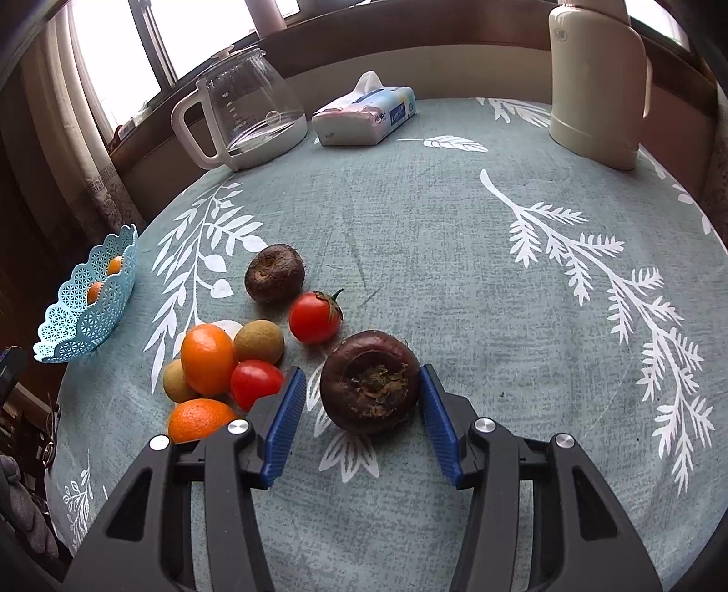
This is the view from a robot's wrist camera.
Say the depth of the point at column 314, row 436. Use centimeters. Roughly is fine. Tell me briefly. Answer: 12 cm, roughly.
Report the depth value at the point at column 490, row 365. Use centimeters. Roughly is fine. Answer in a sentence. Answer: The point at column 490, row 365 sits about 12 cm away.
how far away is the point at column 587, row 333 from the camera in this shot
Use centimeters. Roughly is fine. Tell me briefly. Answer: 11 cm from the camera.
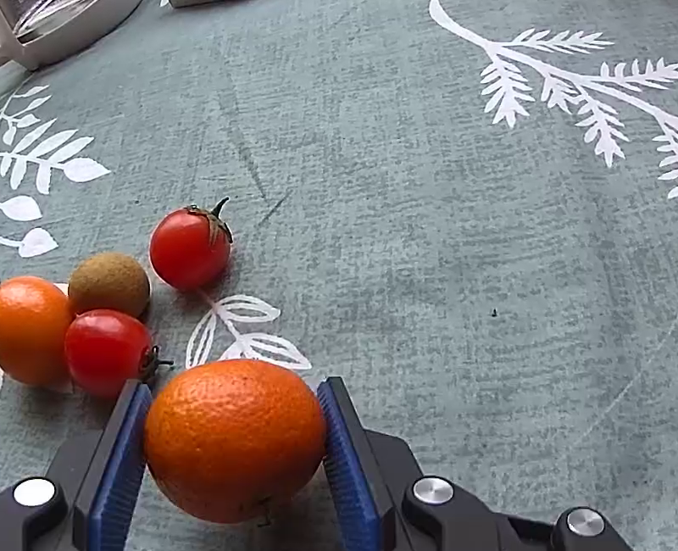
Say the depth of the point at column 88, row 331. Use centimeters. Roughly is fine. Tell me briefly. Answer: 14 cm, roughly.
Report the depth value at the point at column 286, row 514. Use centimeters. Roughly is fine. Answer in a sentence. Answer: The point at column 286, row 514 sits about 12 cm away.
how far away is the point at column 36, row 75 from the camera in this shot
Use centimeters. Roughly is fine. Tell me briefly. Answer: 38 cm from the camera.
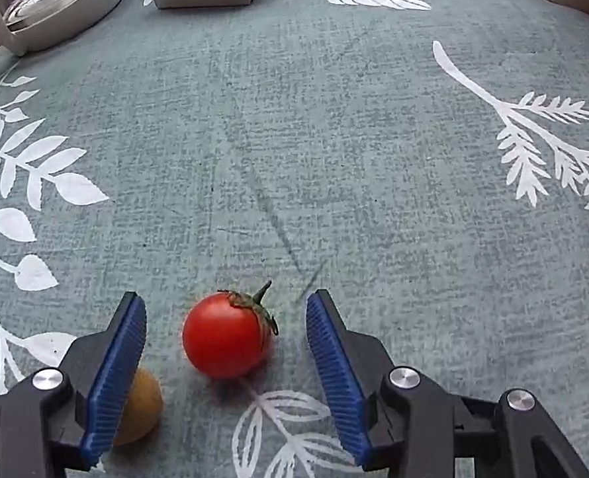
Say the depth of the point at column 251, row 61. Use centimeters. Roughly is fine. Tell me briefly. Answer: 21 cm, roughly.
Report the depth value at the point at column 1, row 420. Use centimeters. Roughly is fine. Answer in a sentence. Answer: The point at column 1, row 420 sits about 6 cm away.
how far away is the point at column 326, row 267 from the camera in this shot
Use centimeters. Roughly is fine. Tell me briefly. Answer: 15 cm from the camera.
